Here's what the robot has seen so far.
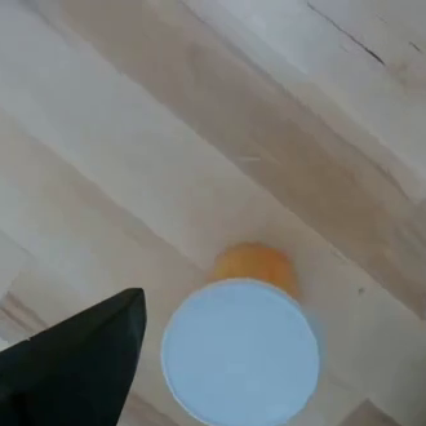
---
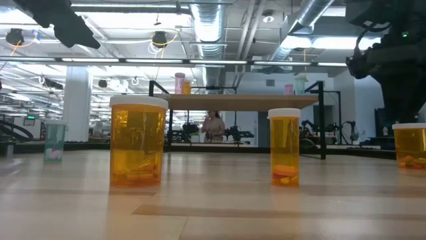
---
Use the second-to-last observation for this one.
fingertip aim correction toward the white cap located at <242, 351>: Left by 13 mm; down by 15 mm.
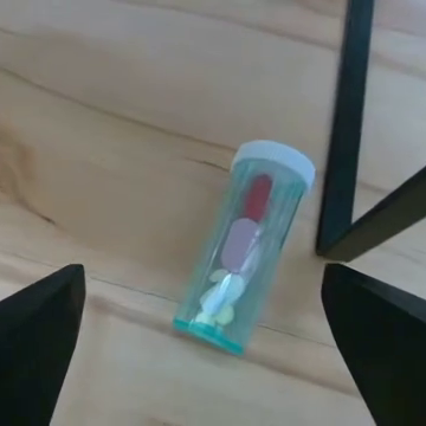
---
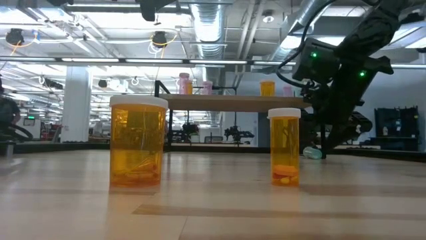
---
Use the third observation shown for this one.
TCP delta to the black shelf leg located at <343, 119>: Right by 58 mm; up by 38 mm; forward by 58 mm.
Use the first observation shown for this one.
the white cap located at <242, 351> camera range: 114 mm.
